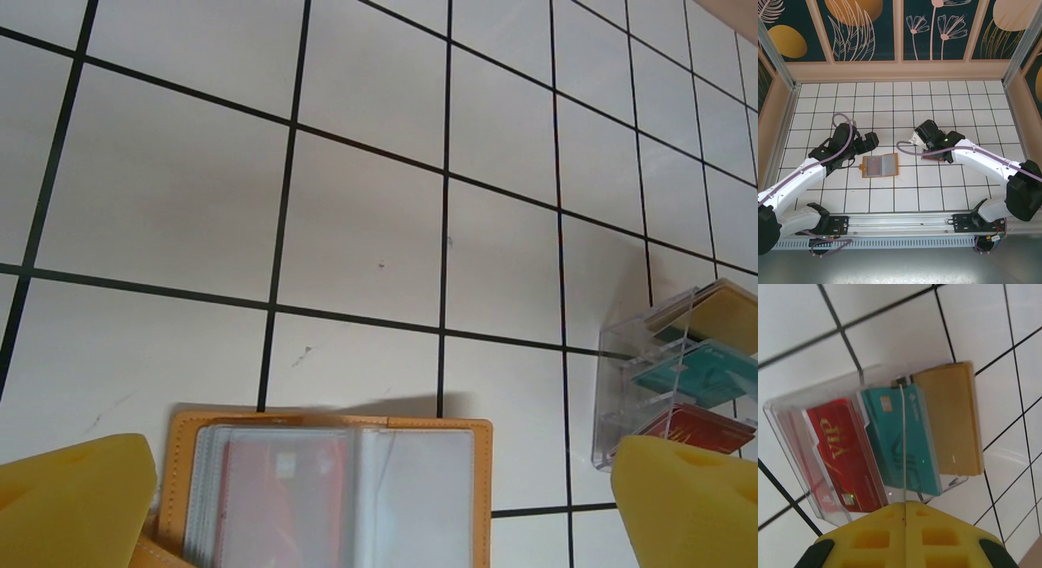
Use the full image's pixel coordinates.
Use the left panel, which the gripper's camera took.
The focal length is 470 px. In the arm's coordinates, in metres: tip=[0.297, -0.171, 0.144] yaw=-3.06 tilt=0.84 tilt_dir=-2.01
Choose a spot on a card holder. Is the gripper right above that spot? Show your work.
Card holder: at (332, 485)
Where the gripper would land: (236, 426)
Error right in the image ≈ 0.045 m
Error up in the image ≈ -0.027 m
Image right, in the arm's axes = (cos(yaw), sin(yaw)) = (cos(-3.06), sin(-3.06)) = (-0.997, -0.082)
Image up, in the arm's axes = (-sin(yaw), cos(yaw)) = (0.082, -0.997)
Move = error right × image right + error up × image up = 0.045 × (-0.997, -0.082) + (-0.027) × (0.082, -0.997) = (-0.047, 0.023) m
Target = tip + move = (0.297, -0.171) + (-0.047, 0.023) = (0.250, -0.148) m
Distance to move = √((-0.047)² + 0.023²) = 0.052 m
Lined up (within 0.02 m)? 0.052 ≥ 0.02, so no
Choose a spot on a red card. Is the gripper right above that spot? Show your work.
Red card: at (284, 497)
Where the gripper would land: (236, 426)
Error right in the image ≈ 0.023 m
Error up in the image ≈ -0.030 m
Image right, in the arm's axes = (cos(yaw), sin(yaw)) = (cos(-3.06), sin(-3.06)) = (-0.997, -0.082)
Image up, in the arm's axes = (-sin(yaw), cos(yaw)) = (0.082, -0.997)
Move = error right × image right + error up × image up = 0.023 × (-0.997, -0.082) + (-0.030) × (0.082, -0.997) = (-0.025, 0.028) m
Target = tip + move = (0.297, -0.171) + (-0.025, 0.028) = (0.272, -0.143) m
Distance to move = √((-0.025)² + 0.028²) = 0.038 m
Lined up (within 0.02 m)? 0.038 ≥ 0.02, so no
